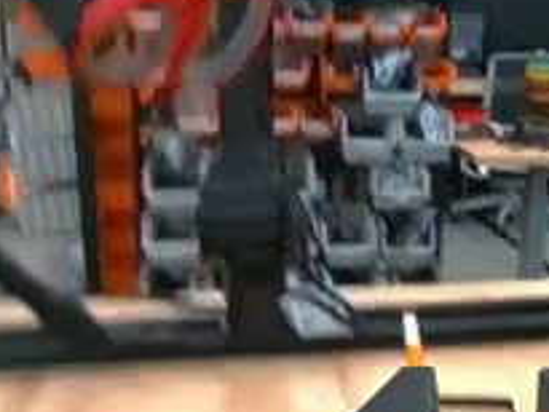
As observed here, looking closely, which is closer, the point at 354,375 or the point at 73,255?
the point at 354,375

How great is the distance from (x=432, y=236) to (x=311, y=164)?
1.280 ft

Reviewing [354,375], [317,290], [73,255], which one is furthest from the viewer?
[73,255]

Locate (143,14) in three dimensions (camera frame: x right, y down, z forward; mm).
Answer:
(-48, -72, 341)

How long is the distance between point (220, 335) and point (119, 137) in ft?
6.562

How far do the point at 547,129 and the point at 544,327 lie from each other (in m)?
1.841

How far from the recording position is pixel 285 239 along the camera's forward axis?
751mm

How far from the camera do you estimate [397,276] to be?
2341mm

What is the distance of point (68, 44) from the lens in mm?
344

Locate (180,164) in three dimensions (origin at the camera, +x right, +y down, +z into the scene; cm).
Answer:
(-24.7, -11.2, 246.5)

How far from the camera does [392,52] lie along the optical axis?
2215 mm

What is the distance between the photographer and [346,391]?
67.9cm

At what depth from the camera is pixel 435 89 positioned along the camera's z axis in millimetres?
2257

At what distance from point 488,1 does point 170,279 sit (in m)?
2.146

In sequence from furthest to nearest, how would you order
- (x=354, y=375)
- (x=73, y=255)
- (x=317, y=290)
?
1. (x=73, y=255)
2. (x=317, y=290)
3. (x=354, y=375)

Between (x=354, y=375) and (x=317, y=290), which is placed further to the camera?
(x=317, y=290)

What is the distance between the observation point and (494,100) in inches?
106.86

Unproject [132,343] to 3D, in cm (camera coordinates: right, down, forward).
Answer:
(-11.5, 11.6, 74.5)

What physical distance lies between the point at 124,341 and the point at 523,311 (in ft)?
1.202

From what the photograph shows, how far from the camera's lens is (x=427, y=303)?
2.738 ft

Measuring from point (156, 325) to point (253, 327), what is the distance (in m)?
0.092

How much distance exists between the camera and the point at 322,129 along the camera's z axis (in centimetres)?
226.8
